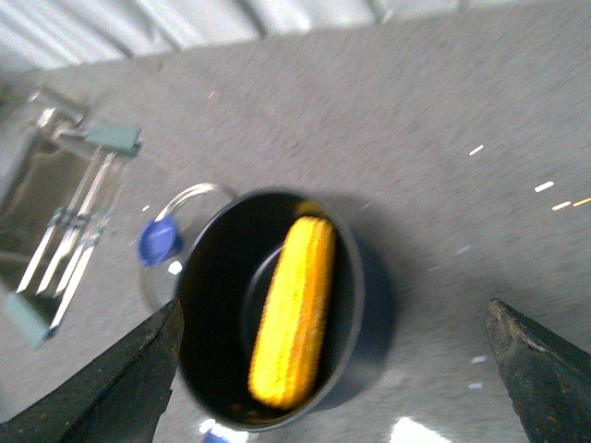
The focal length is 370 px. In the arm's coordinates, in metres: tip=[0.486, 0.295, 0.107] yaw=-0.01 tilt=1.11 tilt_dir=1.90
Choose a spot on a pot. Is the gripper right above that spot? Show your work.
Pot: at (355, 268)
Spot straight below the gripper: (466, 376)
Gap right in the image ≈ -0.039 m
Gap up in the image ≈ 0.056 m
Image right, in the arm's axes = (cos(yaw), sin(yaw)) = (cos(-0.01), sin(-0.01)) = (1.000, -0.010)
Image up, in the arm's axes = (-sin(yaw), cos(yaw)) = (0.010, 1.000)
Move = gap right · image right + gap up · image up = -0.039 · (1.000, -0.010) + 0.056 · (0.010, 1.000) = (-0.038, 0.056) m
Goal = tip + move = (0.486, 0.295) + (-0.038, 0.056) = (0.448, 0.351) m
Length of the move = √((-0.038)² + 0.056²) = 0.068 m
Lined up (within 0.02 m)? 0.068 ≥ 0.02, so no
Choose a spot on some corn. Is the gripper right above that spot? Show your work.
Corn: at (291, 314)
Spot straight below the gripper: (466, 376)
Gap right in the image ≈ -0.109 m
Gap up in the image ≈ 0.044 m
Image right, in the arm's axes = (cos(yaw), sin(yaw)) = (cos(-0.01), sin(-0.01)) = (1.000, -0.010)
Image up, in the arm's axes = (-sin(yaw), cos(yaw)) = (0.010, 1.000)
Move = gap right · image right + gap up · image up = -0.109 · (1.000, -0.010) + 0.044 · (0.010, 1.000) = (-0.109, 0.045) m
Goal = tip + move = (0.486, 0.295) + (-0.109, 0.045) = (0.377, 0.340) m
Length of the move = √((-0.109)² + 0.045²) = 0.118 m
Lined up (within 0.02 m)? 0.118 ≥ 0.02, so no
